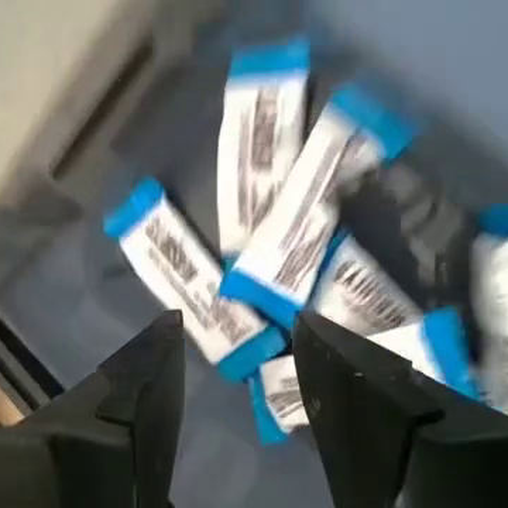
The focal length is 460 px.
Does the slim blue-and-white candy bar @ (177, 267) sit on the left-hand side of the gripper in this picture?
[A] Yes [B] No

[A] Yes

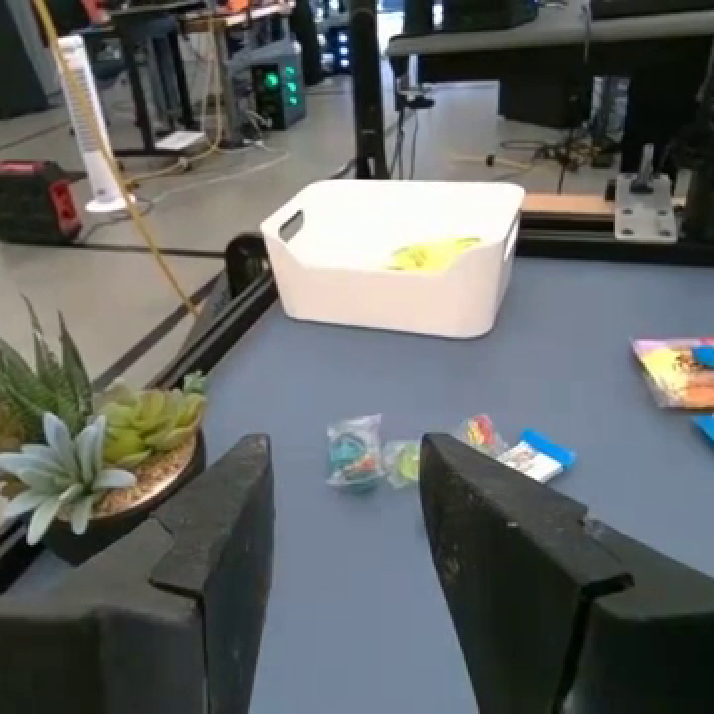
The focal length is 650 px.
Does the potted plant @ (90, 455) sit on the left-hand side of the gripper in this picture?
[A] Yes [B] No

[A] Yes

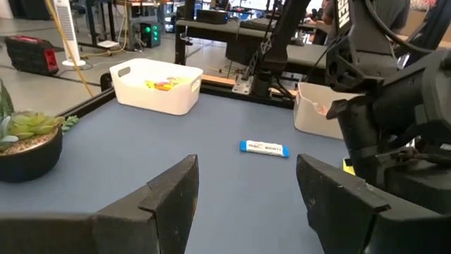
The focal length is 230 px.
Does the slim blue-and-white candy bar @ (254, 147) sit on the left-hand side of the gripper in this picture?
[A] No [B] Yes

[A] No

